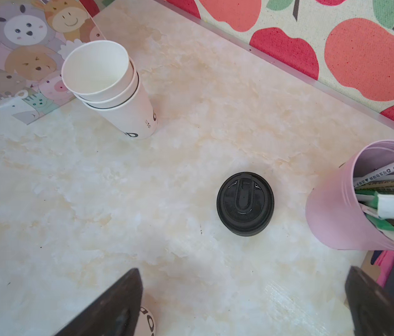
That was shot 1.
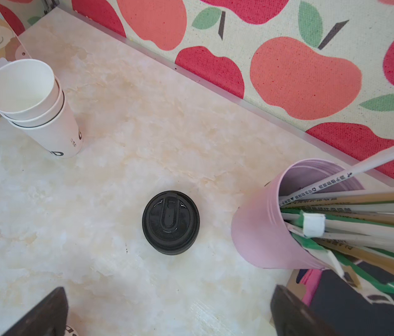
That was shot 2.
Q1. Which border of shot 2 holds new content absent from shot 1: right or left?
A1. right

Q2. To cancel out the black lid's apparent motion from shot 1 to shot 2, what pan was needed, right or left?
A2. left

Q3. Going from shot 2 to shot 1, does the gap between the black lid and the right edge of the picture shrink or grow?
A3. shrink

